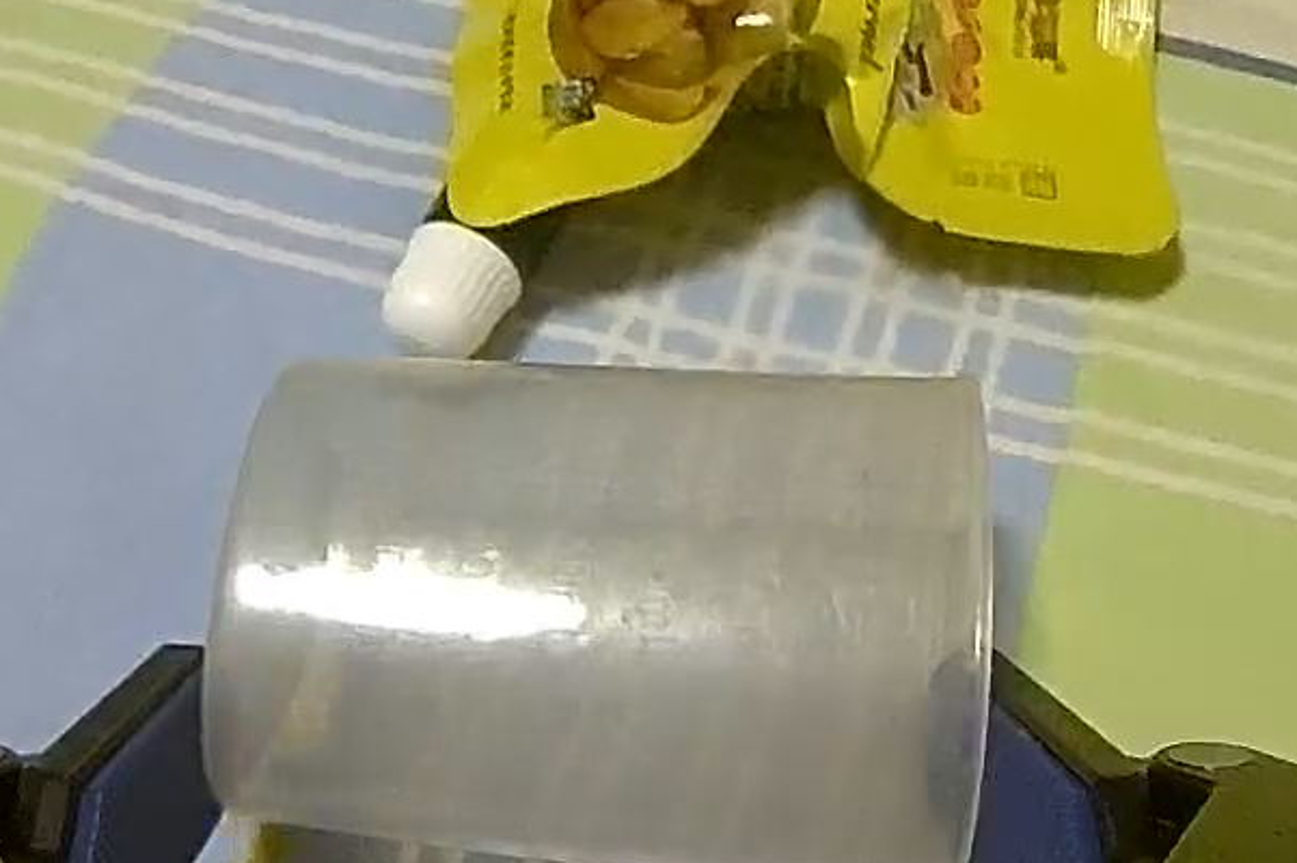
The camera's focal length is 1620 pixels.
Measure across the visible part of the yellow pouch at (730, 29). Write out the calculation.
Actual size ≈ 10.0 cm
Endpoints: (465, 18), (1153, 48)
Size in pixels = √((1153 − 465)² + (48 − 18)²) = 689 px
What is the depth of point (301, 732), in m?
0.128
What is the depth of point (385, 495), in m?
0.132
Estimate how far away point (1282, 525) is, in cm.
18.4
